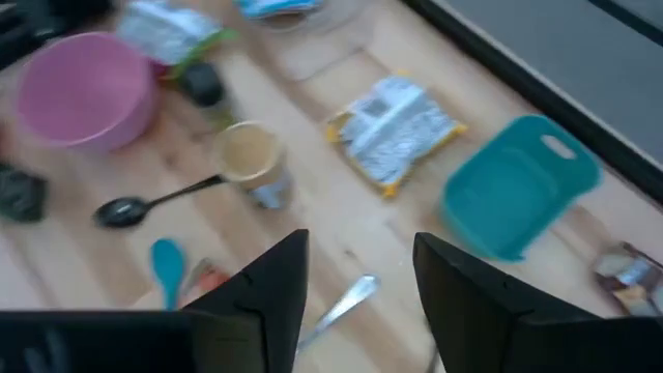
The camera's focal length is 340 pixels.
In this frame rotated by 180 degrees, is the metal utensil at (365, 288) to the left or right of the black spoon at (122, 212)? left
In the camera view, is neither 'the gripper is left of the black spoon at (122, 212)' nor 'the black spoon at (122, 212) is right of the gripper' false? no
